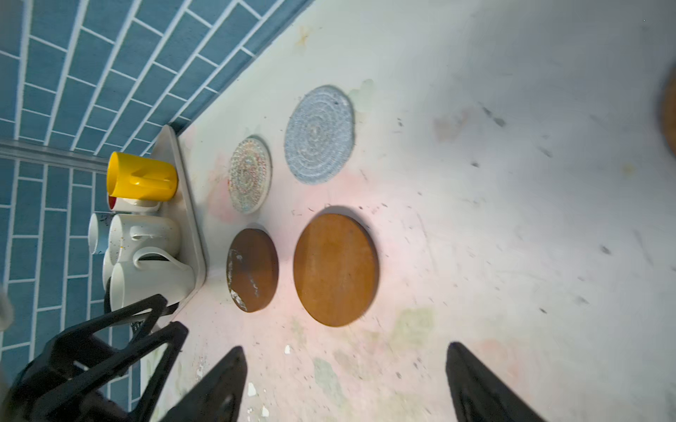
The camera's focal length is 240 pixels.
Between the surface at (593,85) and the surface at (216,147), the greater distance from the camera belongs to the surface at (216,147).
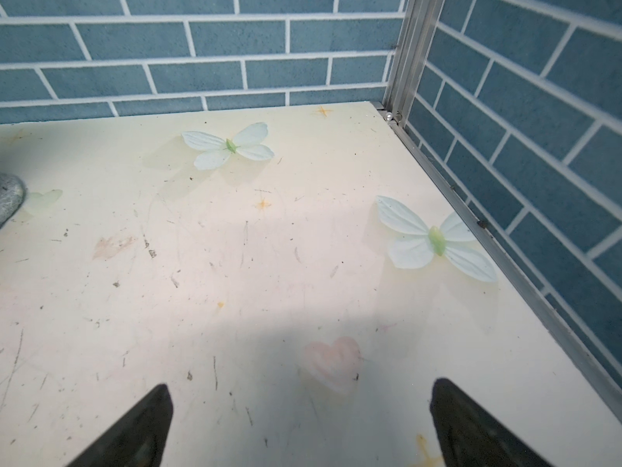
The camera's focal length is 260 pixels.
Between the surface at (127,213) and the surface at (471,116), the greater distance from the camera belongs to the surface at (471,116).
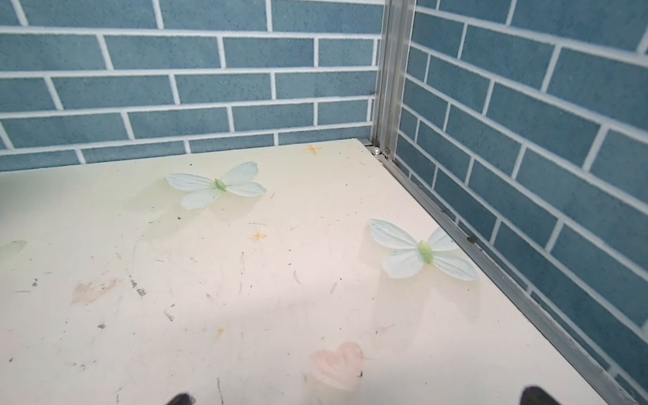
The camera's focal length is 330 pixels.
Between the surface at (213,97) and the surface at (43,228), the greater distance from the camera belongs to the surface at (213,97).
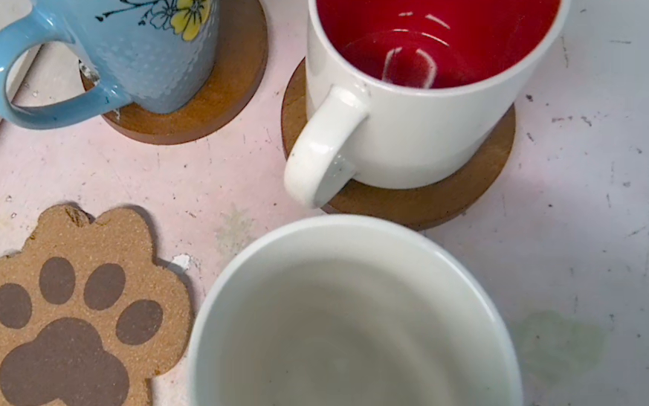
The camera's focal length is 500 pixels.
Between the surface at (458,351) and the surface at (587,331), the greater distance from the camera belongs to the surface at (587,331).
